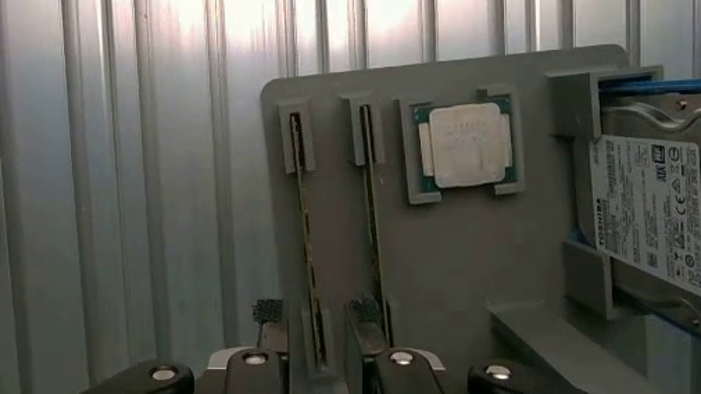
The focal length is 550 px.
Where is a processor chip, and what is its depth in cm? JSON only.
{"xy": [467, 146], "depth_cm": 29.1}
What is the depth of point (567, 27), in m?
0.311
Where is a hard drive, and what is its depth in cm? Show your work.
Pixel: (651, 210)
Edge pixels: (655, 82), (655, 311)
Size in the image = 311 − 82 = 229 px
Actual size ≈ 10.3 cm
Depth = focal length × actual size ÷ size in the image = 550 × 10.3 ÷ 229 = 24.7 cm
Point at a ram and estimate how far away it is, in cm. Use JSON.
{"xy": [308, 246], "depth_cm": 30.0}
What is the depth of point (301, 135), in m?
0.281
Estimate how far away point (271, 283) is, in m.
0.311
